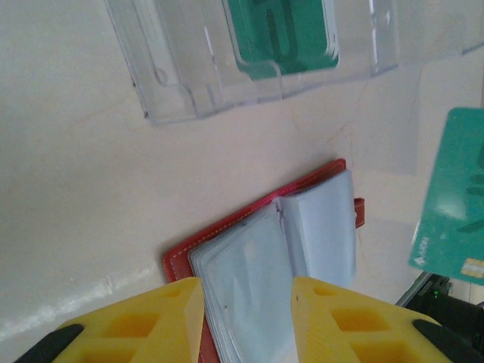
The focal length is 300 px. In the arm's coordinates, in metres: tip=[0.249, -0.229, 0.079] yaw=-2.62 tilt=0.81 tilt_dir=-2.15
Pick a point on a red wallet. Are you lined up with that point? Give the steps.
Red wallet: at (177, 268)
Going straight down, the gripper lands at: (155, 244)
Offset right in the image ≈ 0.009 m
Offset up in the image ≈ -0.013 m
Image right, in the arm's axes = (cos(yaw), sin(yaw)) = (cos(-2.62), sin(-2.62)) = (-0.867, -0.498)
Image up, in the arm's axes = (-sin(yaw), cos(yaw)) = (0.498, -0.867)
Move = offset right · image right + offset up · image up = 0.009 · (-0.867, -0.498) + (-0.013) · (0.498, -0.867) = (-0.014, 0.007) m
Goal = tip + move = (0.249, -0.229) + (-0.014, 0.007) = (0.235, -0.222) m
Distance to move = √((-0.014)² + 0.007²) = 0.016 m
Lined up (within 0.02 m)? 0.016 < 0.02, so yes
